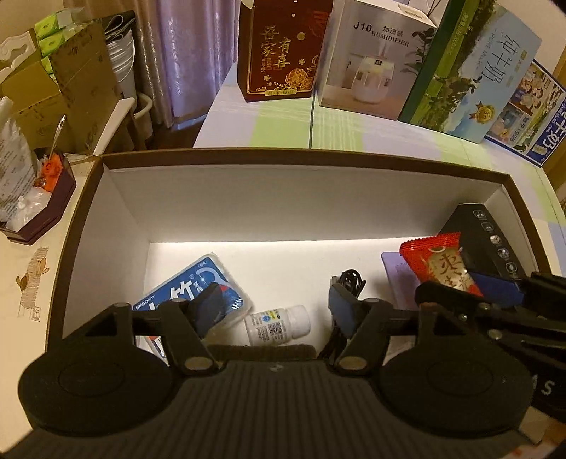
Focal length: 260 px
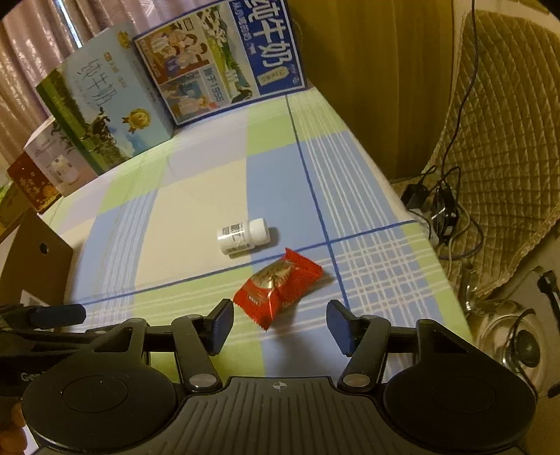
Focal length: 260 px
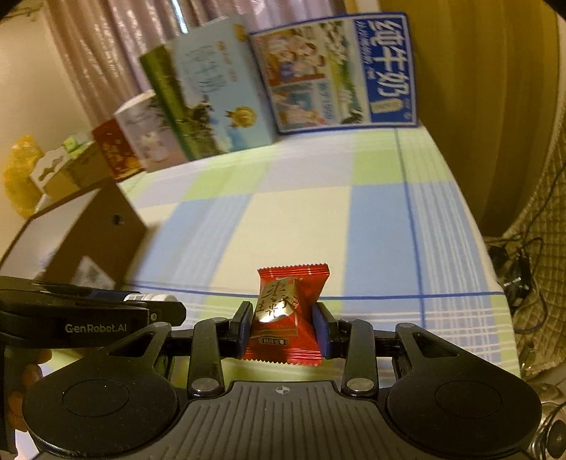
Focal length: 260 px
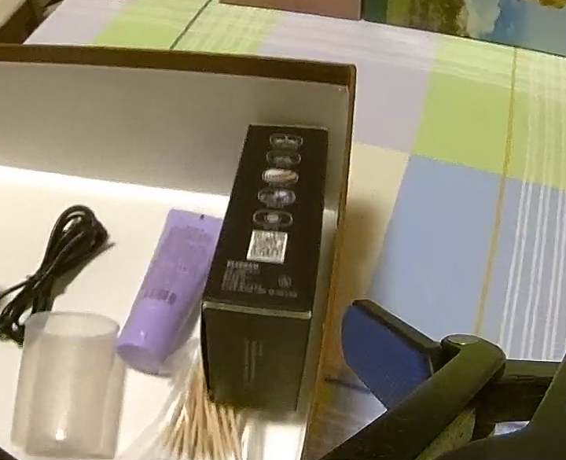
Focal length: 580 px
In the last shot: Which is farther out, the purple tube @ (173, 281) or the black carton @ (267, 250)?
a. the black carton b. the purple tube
b.
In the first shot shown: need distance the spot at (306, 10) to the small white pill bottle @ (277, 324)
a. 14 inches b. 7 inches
a.
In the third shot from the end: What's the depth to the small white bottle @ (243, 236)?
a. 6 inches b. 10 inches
b.
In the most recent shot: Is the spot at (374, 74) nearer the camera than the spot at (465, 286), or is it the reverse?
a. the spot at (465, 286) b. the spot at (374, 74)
a.
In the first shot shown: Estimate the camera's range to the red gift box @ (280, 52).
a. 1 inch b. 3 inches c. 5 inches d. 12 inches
d.
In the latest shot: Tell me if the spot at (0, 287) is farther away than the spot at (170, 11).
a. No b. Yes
a.
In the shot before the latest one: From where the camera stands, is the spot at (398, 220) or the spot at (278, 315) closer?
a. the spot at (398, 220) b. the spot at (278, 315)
b.
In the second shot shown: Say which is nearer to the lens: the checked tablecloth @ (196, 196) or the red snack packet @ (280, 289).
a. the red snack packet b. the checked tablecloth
a.
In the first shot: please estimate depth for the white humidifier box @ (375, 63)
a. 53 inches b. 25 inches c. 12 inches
c.
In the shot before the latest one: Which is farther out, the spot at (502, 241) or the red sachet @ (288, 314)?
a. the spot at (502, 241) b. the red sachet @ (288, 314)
a.
